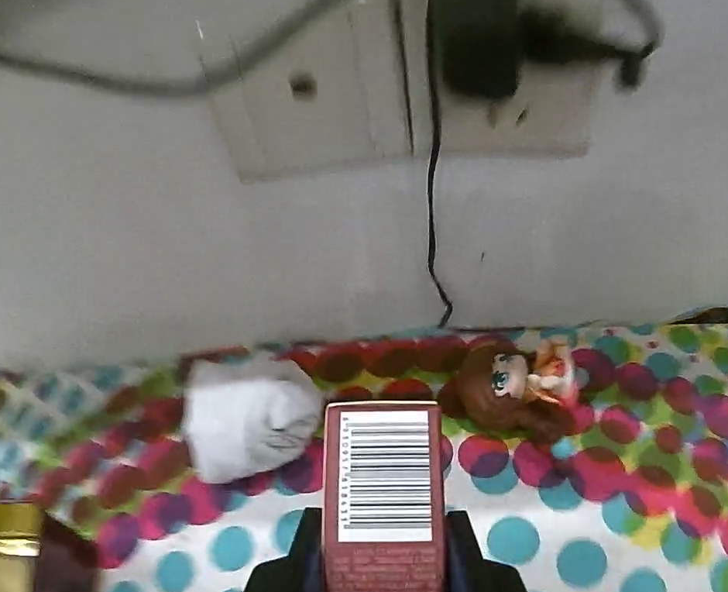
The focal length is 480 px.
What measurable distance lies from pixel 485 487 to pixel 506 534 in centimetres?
2.6

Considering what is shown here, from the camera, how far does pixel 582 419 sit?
226mm

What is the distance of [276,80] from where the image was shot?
0.628 ft

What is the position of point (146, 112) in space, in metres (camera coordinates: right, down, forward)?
(-0.103, -0.093, 0.201)

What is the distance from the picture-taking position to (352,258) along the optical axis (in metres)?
0.259

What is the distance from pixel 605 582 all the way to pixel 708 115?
0.233 metres

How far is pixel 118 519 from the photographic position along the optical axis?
0.221 m

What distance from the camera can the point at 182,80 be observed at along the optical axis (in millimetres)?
192

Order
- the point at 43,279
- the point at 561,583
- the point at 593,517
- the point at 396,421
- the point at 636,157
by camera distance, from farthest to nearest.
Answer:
the point at 43,279 → the point at 636,157 → the point at 593,517 → the point at 561,583 → the point at 396,421

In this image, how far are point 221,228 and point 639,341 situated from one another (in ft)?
0.833

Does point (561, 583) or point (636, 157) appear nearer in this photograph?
point (561, 583)

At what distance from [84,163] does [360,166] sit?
146mm

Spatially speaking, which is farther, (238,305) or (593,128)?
(238,305)

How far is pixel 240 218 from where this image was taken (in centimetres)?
24.3

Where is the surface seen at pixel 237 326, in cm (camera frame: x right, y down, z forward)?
(-8.0, 1.8, 29.5)

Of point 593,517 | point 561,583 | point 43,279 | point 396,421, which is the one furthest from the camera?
point 43,279

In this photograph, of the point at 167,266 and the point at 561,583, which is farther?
the point at 167,266

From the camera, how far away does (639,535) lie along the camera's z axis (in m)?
0.173

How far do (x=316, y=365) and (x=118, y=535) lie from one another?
0.510 feet

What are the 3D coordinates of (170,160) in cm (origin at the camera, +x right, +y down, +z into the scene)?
(-9.6, -7.2, 21.9)

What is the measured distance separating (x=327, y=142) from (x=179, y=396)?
0.590 feet

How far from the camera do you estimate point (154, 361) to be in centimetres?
31.1

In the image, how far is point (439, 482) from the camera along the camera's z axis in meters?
0.099
